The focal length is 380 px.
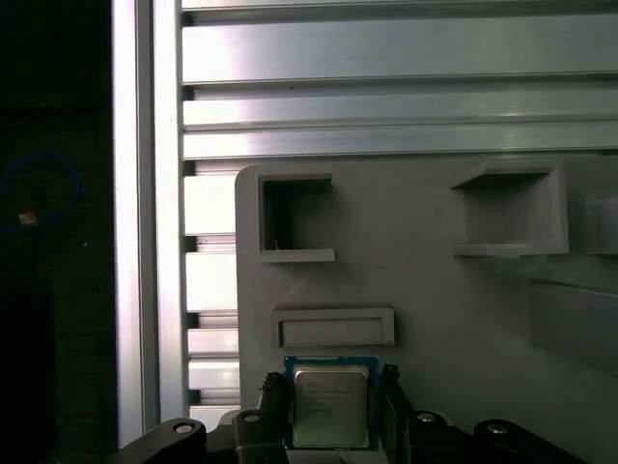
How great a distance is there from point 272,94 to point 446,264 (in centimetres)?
12.7

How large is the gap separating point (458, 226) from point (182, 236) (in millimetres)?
143

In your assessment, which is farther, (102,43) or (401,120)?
(102,43)

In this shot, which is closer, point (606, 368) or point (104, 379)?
point (606, 368)

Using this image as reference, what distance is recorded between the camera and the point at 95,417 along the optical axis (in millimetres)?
1064

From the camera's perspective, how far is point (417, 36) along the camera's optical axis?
201 millimetres

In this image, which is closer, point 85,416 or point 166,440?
point 166,440

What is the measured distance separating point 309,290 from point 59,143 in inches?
46.54

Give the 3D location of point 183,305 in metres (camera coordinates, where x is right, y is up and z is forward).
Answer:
(-0.065, -0.036, 0.202)

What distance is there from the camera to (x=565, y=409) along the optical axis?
0.19 metres

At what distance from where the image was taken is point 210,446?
0.346 feet

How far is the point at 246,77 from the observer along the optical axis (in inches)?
7.96

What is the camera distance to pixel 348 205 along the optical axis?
193 millimetres

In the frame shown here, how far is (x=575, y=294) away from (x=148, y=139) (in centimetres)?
21.5

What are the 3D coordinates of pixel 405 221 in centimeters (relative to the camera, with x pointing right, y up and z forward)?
(4.9, 0.8, 19.2)

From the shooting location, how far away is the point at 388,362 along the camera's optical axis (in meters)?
0.19

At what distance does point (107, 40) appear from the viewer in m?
1.08

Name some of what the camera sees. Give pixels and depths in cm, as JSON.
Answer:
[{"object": "cpu", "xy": [330, 407], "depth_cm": 14.9}]
